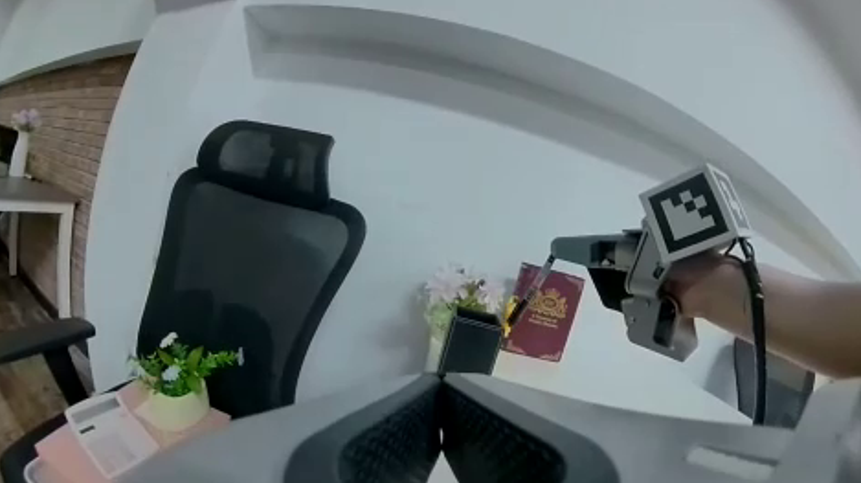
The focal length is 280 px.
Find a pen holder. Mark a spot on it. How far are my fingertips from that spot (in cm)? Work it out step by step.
Where the fingertips would meet: at (458, 369), depth ≈ 11.0 cm
Pen holder: at (470, 342), depth ≈ 42.2 cm
Forward = object depth − fingertip depth = 42.2 − 11.0 = 31.2 cm
Right of the fingertips ≈ 4.2 cm
Down from the fingertips ≈ 10.6 cm
Distance = √(forward² + right² + down²) = √(31.2² + 4.2² + 10.6²) = 33.2 cm
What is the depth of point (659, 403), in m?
0.630
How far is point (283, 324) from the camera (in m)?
0.512
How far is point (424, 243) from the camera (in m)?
0.710
